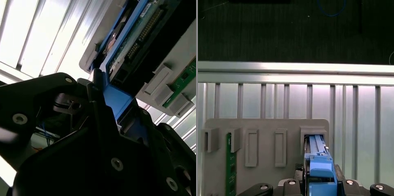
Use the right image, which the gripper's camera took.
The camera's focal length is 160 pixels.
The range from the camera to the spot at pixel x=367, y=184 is 0.268m.
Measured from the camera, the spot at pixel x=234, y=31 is 1.137m away.
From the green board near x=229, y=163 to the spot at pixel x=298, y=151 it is 0.108m.
